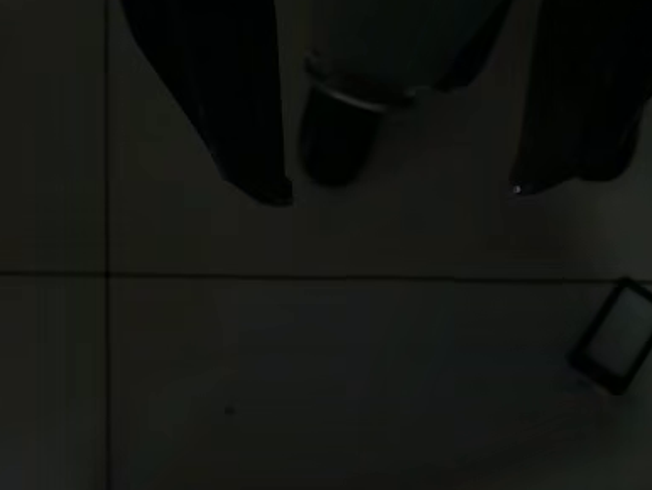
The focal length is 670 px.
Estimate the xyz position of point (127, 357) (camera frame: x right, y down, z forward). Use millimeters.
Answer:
(-199, 113, 672)

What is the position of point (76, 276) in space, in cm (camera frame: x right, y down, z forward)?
(-24.7, 3.1, 66.9)

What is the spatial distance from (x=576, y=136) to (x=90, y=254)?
2.091ft

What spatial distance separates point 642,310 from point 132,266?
52.0cm

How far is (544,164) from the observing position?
0.10m

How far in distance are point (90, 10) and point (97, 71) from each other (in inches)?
2.29

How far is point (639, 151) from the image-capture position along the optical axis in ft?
2.20

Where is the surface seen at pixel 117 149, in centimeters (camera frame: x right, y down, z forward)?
(-20.3, -9.3, 66.3)

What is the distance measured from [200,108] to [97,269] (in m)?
0.62

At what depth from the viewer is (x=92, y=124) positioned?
0.66 meters

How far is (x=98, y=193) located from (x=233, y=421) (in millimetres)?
264

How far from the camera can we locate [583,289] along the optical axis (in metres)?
0.67

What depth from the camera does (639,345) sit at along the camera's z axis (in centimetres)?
67.4

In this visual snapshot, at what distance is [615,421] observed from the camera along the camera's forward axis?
0.68 m

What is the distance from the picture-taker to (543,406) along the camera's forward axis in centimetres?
67.4

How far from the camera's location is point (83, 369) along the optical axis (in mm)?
672

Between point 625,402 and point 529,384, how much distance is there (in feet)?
0.34

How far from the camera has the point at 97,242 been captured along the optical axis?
0.67 m
